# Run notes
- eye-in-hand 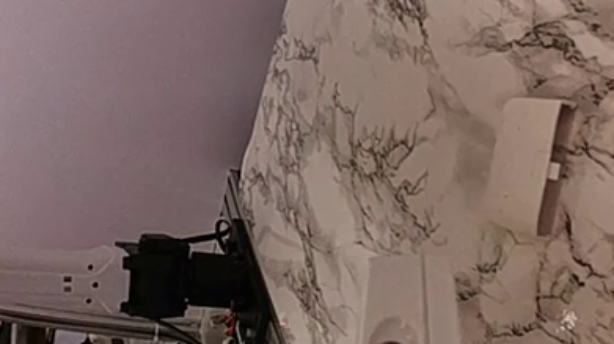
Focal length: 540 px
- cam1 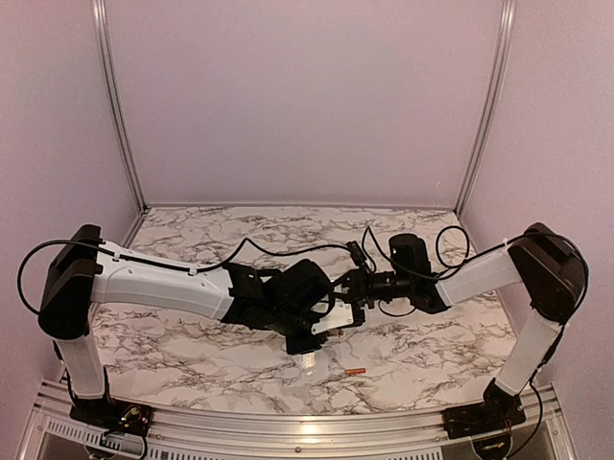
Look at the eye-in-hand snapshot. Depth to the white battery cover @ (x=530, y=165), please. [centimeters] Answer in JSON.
{"estimate_cm": 20.8}
